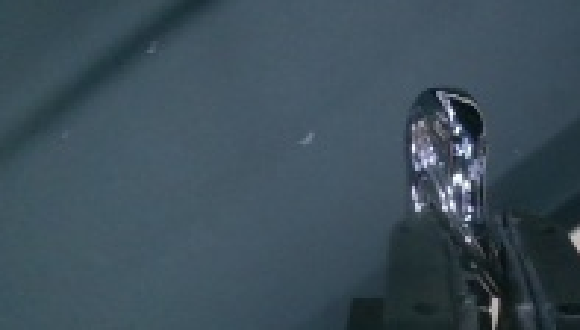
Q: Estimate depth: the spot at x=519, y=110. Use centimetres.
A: Roughly 17.5 cm.
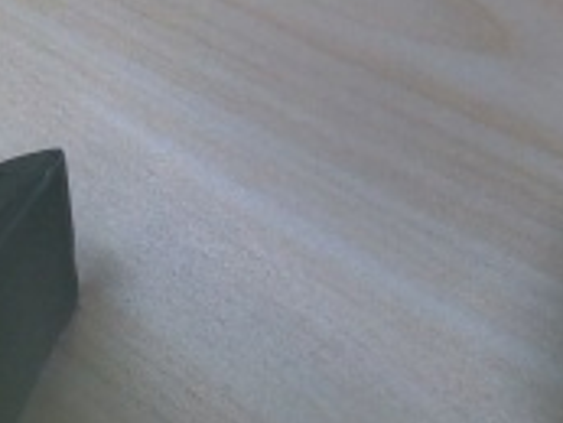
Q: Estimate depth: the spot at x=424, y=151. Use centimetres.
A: Roughly 11.2 cm.
